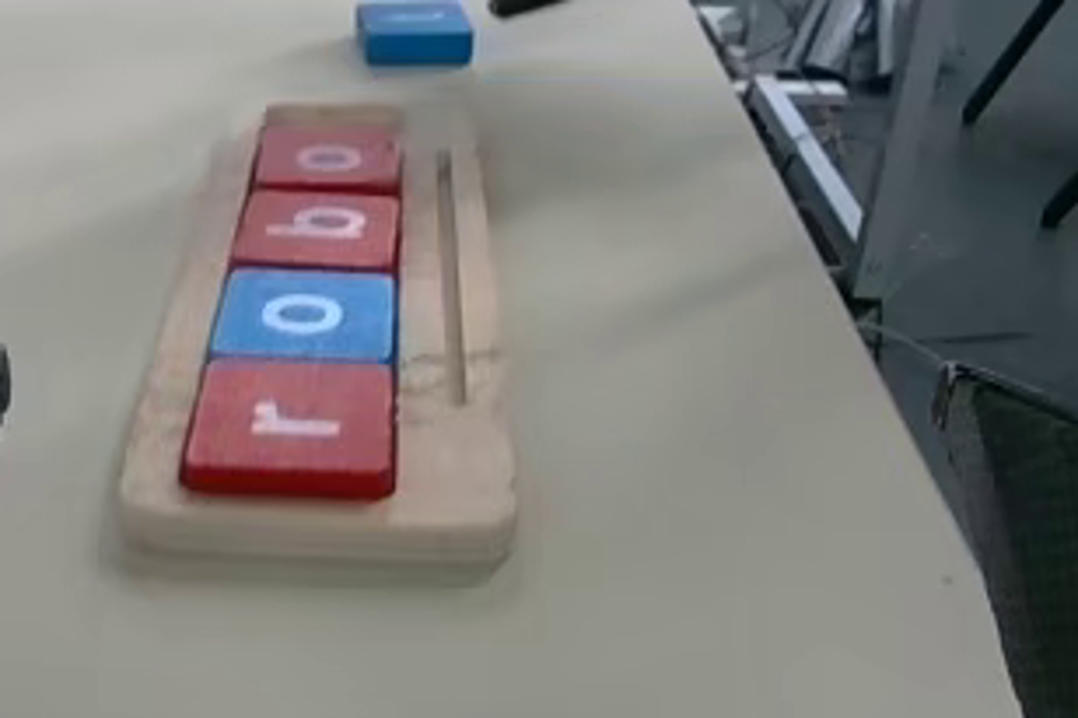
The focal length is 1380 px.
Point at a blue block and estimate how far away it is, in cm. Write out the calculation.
Location: (281, 309)
Edge pixels: (219, 312), (394, 318)
Size in pixels = √((394 - 219)² + (318 - 312)²) = 175 px
Physical size ≈ 2.9 cm
Distance = focal length · physical size / size in pixels = 1380 · 2.9 / 175 = 22.9 cm
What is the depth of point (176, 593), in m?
0.19
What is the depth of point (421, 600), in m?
0.19
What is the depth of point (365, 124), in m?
0.31
